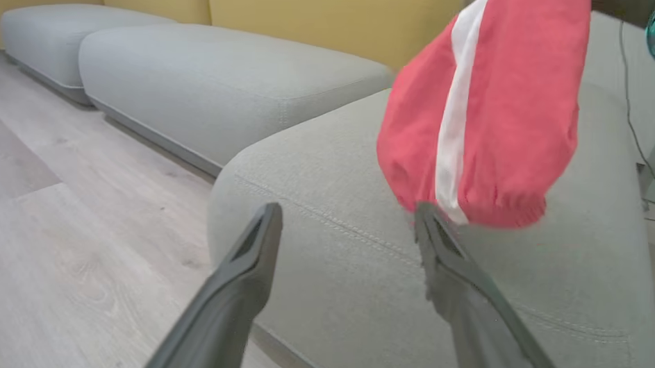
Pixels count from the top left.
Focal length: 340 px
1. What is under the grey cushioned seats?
A light wood-look floor
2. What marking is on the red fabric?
Stripe
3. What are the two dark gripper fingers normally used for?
They are used to grasp and hold objects.
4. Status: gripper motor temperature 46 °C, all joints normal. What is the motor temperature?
46 °C
5. How far back from the lens is the seat located at 331,155? (Unit: metres) No need to be exact.
0.49 m.
